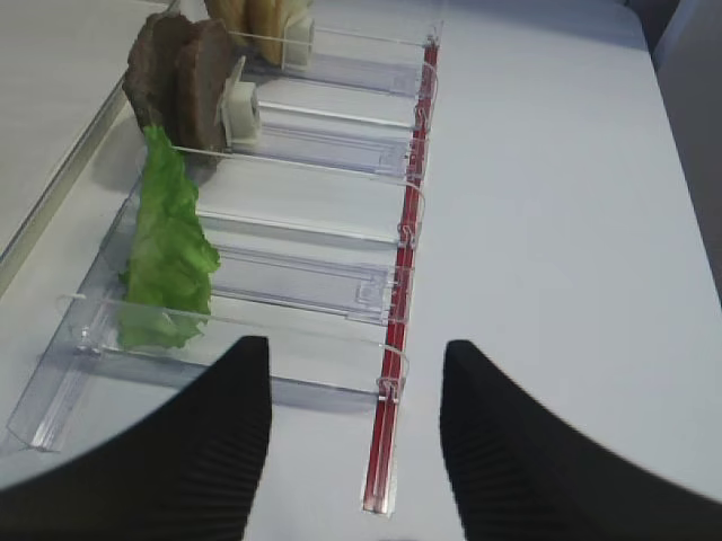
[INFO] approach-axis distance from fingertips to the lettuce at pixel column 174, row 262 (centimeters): 14
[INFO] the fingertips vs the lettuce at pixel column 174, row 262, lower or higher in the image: lower
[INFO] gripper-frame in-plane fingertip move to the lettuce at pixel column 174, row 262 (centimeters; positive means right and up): -9, -3
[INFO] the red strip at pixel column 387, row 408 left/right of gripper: right
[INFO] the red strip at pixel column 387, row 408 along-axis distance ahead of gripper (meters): 0.14
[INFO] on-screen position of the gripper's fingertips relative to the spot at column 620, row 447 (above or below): above
